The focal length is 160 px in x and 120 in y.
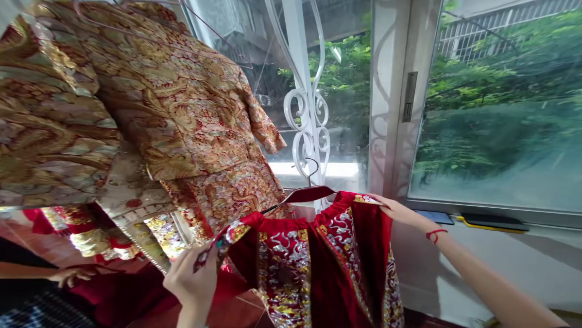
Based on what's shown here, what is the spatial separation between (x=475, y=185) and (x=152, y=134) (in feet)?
3.349

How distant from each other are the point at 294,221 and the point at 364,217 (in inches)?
9.28

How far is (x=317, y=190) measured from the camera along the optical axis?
0.350 m

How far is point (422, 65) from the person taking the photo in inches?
16.01

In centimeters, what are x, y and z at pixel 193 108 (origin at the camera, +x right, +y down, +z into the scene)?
(-24.9, -19.3, 43.5)

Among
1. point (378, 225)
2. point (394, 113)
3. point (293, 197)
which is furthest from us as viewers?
point (394, 113)

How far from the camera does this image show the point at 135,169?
0.421 metres

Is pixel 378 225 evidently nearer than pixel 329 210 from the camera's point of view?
No

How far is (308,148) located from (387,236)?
405 millimetres

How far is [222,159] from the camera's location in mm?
490

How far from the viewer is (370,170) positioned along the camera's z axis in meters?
0.641

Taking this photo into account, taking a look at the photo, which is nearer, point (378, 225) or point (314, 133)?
point (314, 133)

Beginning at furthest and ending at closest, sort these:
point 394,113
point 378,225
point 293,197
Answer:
point 394,113 > point 378,225 > point 293,197

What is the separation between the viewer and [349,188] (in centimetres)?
72.6

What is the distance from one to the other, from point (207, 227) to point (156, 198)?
0.173 metres

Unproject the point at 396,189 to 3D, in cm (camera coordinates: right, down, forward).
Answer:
(45.4, 14.4, 62.1)

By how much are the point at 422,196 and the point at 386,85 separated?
0.586 meters

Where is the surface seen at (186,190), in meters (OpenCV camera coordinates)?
(-0.282, 0.097, 0.458)

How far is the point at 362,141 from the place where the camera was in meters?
0.606

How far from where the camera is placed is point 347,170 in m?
1.225

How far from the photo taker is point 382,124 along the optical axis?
1.721 ft

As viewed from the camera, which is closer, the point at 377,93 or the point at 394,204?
the point at 394,204

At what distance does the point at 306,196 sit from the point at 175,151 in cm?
34.1
